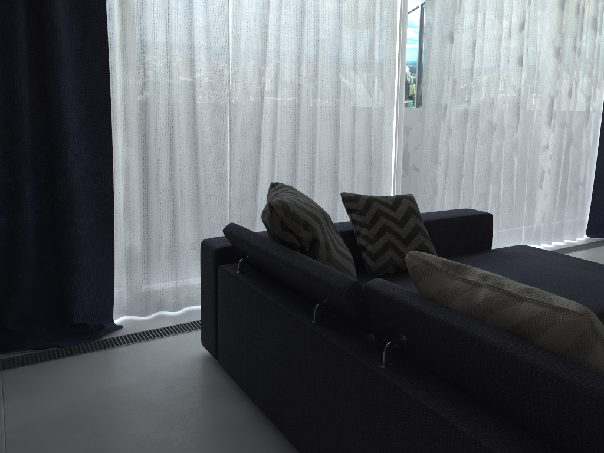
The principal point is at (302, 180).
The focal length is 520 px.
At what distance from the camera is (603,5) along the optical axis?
416cm

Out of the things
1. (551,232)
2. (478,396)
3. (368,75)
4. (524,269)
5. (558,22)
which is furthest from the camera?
(551,232)

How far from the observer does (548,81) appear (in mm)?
3910

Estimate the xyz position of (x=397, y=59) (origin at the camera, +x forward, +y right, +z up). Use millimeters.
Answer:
(3338, 610, 770)

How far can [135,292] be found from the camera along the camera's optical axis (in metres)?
2.58

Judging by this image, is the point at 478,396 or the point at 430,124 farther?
the point at 430,124

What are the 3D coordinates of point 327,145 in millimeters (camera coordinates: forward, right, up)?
(3045, 147, 199)

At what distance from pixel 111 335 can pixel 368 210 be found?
1307 mm

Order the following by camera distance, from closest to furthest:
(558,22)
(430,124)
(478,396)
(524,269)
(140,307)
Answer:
(478,396) → (524,269) → (140,307) → (430,124) → (558,22)

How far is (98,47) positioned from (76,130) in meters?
0.38

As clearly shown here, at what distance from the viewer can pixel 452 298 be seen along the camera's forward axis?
1153 mm

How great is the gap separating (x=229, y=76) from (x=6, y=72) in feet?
3.29

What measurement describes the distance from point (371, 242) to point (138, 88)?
128 cm

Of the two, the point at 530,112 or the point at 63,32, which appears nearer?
the point at 63,32

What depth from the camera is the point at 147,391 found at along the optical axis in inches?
75.7

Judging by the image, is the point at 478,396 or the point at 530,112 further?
the point at 530,112

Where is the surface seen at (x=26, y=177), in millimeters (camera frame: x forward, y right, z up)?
(2179, -1153, 9)

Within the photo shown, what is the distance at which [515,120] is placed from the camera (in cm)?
375

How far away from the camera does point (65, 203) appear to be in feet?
7.42

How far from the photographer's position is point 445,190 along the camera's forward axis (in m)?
3.48

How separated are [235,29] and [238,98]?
0.35 meters

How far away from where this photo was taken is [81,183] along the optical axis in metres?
2.30

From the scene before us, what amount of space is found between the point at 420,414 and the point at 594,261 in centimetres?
327
